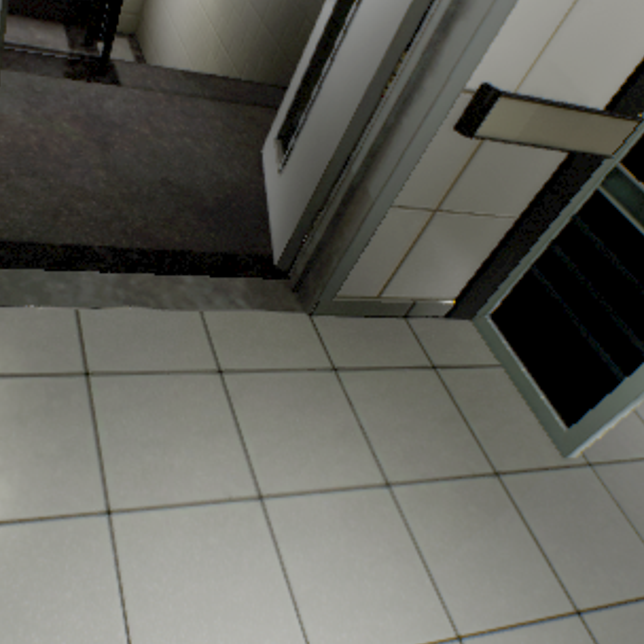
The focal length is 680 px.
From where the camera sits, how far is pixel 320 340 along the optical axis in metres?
2.88

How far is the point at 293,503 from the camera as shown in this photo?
229cm

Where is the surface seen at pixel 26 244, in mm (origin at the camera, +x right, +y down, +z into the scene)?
(-1175, -308, 2512)

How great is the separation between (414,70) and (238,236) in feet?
3.80

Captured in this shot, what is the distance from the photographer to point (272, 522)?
2.21 metres

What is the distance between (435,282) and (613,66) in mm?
1082

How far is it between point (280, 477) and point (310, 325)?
0.77 m

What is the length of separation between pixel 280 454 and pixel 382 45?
1.48 meters

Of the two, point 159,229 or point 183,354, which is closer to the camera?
point 183,354

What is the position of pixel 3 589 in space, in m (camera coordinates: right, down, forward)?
(-0.83, 0.69, 1.71)

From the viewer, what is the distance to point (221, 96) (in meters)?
3.98

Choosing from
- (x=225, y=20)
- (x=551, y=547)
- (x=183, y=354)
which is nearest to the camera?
(x=183, y=354)

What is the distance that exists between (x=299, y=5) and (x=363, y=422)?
126 inches

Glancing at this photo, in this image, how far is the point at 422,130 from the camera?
235cm

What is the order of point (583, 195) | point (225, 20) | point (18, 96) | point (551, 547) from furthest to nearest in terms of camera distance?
point (225, 20), point (18, 96), point (583, 195), point (551, 547)

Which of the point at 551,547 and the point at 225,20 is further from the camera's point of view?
the point at 225,20

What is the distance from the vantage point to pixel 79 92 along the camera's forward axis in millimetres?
3389

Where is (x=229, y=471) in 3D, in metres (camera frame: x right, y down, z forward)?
(-0.32, 0.48, 2.26)

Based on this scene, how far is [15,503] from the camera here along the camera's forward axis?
1863 millimetres

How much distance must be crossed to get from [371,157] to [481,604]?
5.05 ft

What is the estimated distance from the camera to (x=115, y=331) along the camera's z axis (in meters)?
2.43

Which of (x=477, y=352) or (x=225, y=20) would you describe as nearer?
(x=477, y=352)

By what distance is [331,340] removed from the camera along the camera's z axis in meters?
2.91
